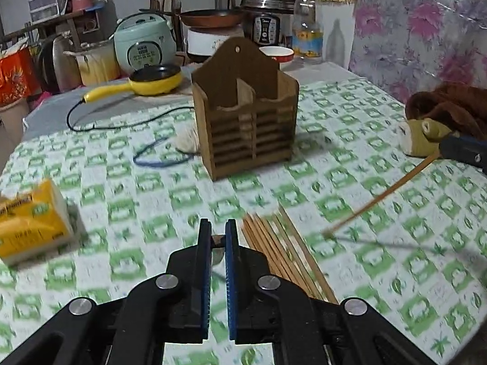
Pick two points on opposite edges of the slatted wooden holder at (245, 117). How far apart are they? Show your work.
Physical size ≈ 20.5 cm
Edges: (238, 37), (256, 168)
Size in the image = √((256 - 238)² + (168 - 37)²) = 132 px
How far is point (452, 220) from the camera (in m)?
0.304
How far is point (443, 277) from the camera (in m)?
0.239
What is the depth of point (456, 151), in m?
0.154
